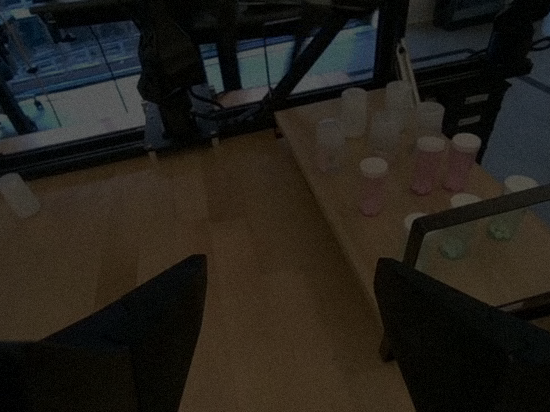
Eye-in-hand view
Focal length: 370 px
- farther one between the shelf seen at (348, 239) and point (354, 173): Point (354, 173).
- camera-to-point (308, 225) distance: 47.1 cm.
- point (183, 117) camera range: 61.3 cm.
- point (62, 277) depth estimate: 44.0 cm.
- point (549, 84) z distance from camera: 242.5 cm.
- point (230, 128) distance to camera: 63.9 cm.
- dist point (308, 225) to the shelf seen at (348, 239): 9.1 cm.
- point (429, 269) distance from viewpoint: 34.9 cm.
